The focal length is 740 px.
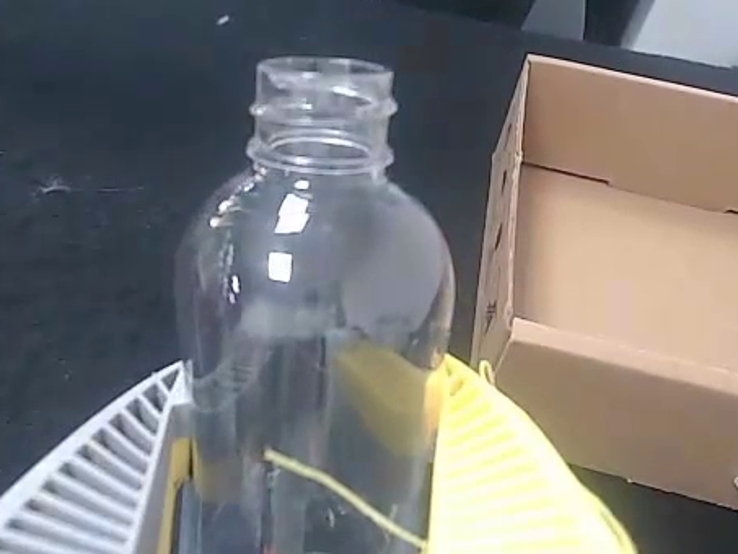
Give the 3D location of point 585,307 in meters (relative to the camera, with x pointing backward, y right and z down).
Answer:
(-0.282, 0.079, 0.011)

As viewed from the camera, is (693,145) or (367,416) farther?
(693,145)

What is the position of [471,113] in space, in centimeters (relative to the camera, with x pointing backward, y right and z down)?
(-35.7, 4.9, -7.8)

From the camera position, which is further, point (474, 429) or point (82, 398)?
point (82, 398)

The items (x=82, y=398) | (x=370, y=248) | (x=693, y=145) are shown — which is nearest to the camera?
(x=370, y=248)

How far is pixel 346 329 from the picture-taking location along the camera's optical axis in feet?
0.306

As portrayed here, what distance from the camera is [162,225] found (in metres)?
0.277

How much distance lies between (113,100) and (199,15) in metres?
0.086

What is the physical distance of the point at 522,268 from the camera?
290mm

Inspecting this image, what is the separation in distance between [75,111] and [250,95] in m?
0.079

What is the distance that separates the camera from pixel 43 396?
0.222 metres

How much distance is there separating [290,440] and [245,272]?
0.023 m

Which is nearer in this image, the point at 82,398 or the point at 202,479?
the point at 202,479

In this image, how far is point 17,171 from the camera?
28.3cm

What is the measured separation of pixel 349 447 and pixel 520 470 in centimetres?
2.2

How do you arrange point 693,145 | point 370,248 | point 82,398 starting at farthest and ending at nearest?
point 693,145 → point 82,398 → point 370,248

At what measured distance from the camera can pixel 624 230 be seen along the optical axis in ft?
1.031

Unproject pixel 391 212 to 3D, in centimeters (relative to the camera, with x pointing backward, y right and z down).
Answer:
(-9.8, 0.3, -0.9)

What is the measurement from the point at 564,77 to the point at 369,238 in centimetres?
22.9

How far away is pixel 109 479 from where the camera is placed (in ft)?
0.306

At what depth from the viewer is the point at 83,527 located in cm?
8.6

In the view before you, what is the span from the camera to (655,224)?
320mm

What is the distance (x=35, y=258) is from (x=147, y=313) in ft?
0.159
